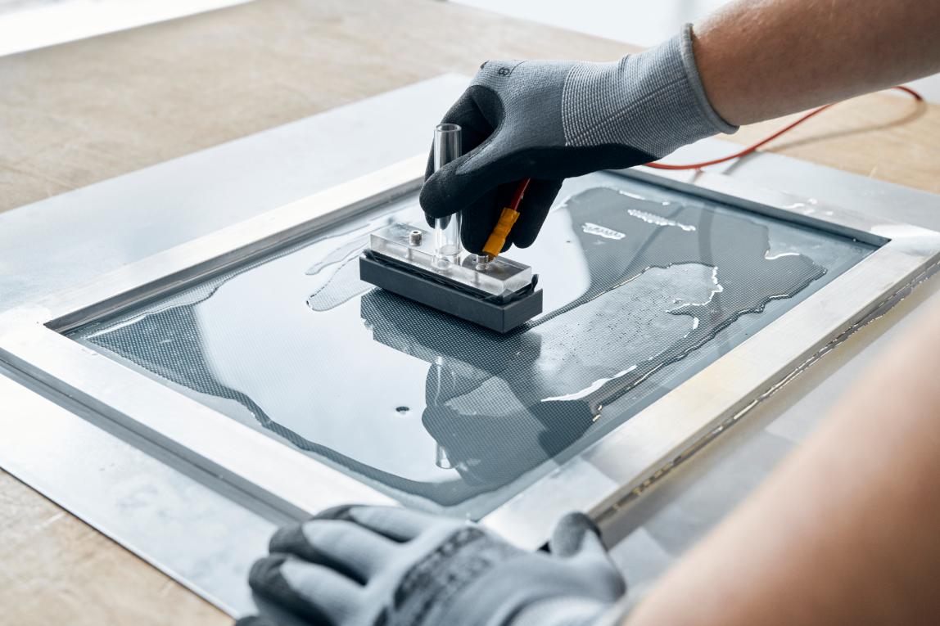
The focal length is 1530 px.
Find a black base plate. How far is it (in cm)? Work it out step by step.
Position in the image: (451, 297)
Endpoints: (359, 271), (538, 314)
Size in the image = sqrt((538 - 359)^2 + (314 - 271)^2) = 184 px
Real size ≈ 11.1 cm
Distance = focal length * real size / size in the image = 1530 * 11.1 / 184 = 92.3 cm
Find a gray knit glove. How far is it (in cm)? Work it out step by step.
Position in the image: (432, 574)
Endpoints: (252, 569), (621, 580)
Size in the image = sqrt((621 - 252)^2 + (580 - 569)^2) = 369 px
Real size ≈ 16.6 cm
Distance = focal length * real size / size in the image = 1530 * 16.6 / 369 = 68.8 cm
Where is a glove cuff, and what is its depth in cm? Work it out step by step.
Position in the image: (640, 101)
Endpoints: (561, 109), (704, 94)
Size in the image = sqrt((704 - 561)^2 + (109 - 94)^2) = 144 px
Real size ≈ 8.6 cm
Distance = focal length * real size / size in the image = 1530 * 8.6 / 144 = 91.4 cm
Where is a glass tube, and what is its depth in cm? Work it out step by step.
Position in the image: (450, 222)
Endpoints: (446, 124), (446, 263)
Size in the image = 263 - 124 = 139 px
Real size ≈ 8.6 cm
Distance = focal length * real size / size in the image = 1530 * 8.6 / 139 = 94.7 cm
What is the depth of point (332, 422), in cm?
83.5
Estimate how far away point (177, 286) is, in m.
0.975
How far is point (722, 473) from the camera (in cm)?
80.8
